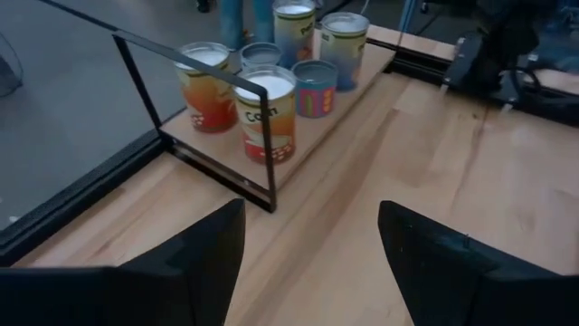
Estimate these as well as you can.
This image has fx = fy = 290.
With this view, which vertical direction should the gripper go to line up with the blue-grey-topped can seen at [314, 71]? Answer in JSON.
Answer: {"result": "up"}
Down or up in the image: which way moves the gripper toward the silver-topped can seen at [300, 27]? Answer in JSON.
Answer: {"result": "up"}
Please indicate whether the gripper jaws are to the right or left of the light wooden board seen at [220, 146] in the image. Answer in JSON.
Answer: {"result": "right"}
